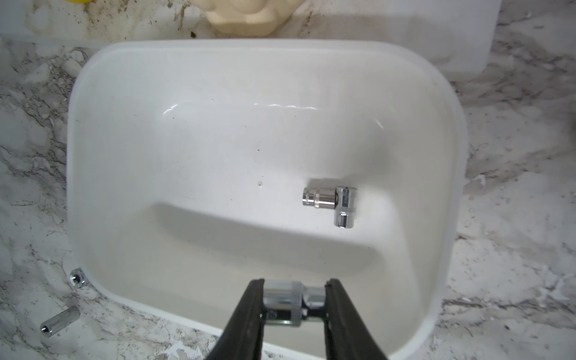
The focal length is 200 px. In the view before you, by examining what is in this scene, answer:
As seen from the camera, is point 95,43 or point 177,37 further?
point 95,43

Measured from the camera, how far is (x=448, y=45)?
0.446 ft

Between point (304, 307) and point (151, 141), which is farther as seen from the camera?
point (151, 141)

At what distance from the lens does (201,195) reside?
194 mm

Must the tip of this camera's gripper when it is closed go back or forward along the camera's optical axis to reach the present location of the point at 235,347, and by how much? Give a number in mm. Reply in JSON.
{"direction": "back", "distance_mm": 37}

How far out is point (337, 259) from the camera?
0.565ft

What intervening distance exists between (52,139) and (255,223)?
25.9 centimetres

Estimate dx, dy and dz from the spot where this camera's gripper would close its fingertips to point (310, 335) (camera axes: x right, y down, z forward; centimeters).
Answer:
(1.3, 4.1, 3.1)

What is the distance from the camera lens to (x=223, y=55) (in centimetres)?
11.7

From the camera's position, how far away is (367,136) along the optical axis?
15.9 centimetres

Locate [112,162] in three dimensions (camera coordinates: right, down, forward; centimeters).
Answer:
(-14.5, -1.3, 16.5)

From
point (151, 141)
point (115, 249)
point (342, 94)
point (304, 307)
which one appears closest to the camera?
point (304, 307)

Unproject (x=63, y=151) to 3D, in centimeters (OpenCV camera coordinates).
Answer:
(-25.8, -2.9, 23.1)

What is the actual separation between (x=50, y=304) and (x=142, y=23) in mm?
331

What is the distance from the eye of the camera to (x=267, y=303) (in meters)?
0.08

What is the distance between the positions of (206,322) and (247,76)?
6.00 inches

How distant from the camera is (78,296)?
242 millimetres

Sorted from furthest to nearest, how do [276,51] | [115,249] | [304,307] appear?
[115,249] → [276,51] → [304,307]

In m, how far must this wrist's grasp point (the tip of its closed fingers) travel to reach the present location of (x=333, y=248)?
0.09

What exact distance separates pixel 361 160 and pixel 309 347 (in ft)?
0.41

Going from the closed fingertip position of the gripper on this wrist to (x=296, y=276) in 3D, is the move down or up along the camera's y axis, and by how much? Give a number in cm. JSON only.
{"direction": "down", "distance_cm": 2.9}

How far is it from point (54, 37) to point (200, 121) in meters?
0.18

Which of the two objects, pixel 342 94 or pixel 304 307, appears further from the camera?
pixel 342 94

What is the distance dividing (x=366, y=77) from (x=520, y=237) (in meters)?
0.16

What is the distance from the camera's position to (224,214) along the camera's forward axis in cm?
19.1

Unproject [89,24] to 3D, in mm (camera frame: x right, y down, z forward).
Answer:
(-191, -138, 193)

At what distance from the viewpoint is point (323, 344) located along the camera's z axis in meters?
0.12
